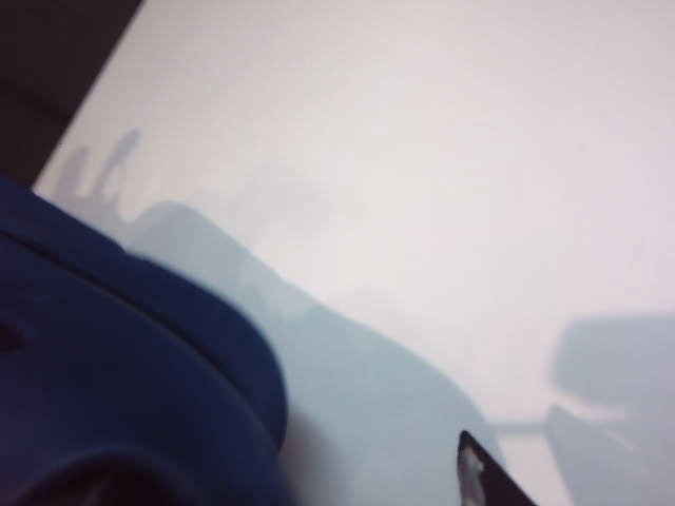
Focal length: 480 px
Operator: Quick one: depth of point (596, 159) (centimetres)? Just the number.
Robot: 19.5
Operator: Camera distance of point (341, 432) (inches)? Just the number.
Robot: 8.6
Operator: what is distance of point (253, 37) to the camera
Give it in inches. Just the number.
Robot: 17.1
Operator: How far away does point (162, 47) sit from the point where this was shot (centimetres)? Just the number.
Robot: 57.0
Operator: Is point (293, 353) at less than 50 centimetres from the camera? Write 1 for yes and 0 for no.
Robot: 1
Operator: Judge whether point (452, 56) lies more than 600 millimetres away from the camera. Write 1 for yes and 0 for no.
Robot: 0
